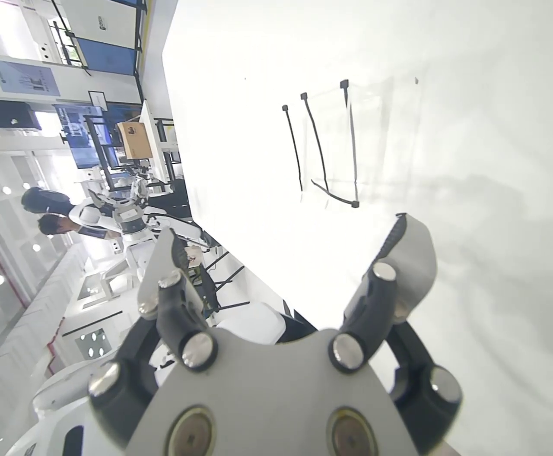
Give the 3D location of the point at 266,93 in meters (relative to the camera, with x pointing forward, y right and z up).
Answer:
(0.260, -0.018, 0.166)

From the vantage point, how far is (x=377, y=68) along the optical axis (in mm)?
150

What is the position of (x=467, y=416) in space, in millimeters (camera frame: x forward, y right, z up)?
(151, 146, -157)

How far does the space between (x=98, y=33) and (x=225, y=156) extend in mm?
4639

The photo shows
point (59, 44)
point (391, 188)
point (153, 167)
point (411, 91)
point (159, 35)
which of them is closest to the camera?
point (411, 91)

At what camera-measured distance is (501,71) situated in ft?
0.343

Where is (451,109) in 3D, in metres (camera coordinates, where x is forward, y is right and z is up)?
(0.124, 0.108, 0.068)

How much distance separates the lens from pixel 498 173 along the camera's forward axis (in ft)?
0.375

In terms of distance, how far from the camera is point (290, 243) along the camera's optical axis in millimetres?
296

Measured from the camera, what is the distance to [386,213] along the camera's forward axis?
0.556 ft

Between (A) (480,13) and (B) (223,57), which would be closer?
(A) (480,13)

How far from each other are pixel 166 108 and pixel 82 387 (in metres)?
3.556

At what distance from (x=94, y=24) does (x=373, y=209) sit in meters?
4.798

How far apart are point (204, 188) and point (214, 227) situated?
122 millimetres

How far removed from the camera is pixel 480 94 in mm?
113

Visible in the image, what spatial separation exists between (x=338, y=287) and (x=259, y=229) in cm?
18.2

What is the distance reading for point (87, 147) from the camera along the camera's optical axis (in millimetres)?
3828

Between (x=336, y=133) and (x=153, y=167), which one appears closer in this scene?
(x=336, y=133)

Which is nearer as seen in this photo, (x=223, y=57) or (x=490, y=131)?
(x=490, y=131)

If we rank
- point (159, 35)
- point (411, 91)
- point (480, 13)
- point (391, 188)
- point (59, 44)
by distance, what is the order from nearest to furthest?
1. point (480, 13)
2. point (411, 91)
3. point (391, 188)
4. point (159, 35)
5. point (59, 44)

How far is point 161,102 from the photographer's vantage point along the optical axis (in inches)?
124.79

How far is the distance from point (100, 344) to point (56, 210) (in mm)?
4891

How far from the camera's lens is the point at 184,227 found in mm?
2022
